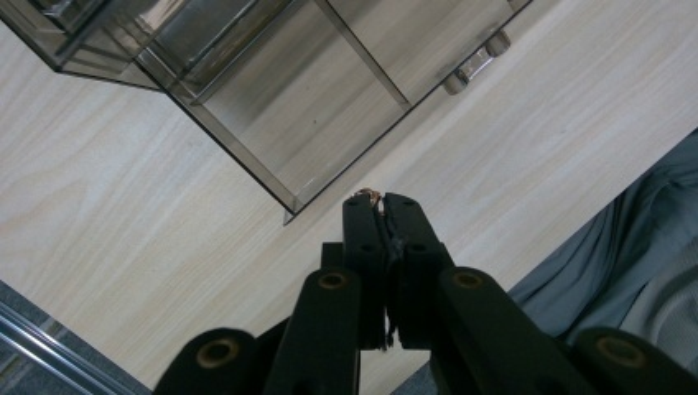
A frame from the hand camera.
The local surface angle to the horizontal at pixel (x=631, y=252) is 82°.
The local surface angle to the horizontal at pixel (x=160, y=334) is 0°.
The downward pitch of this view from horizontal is 78°.
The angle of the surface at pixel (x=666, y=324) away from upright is 50°.
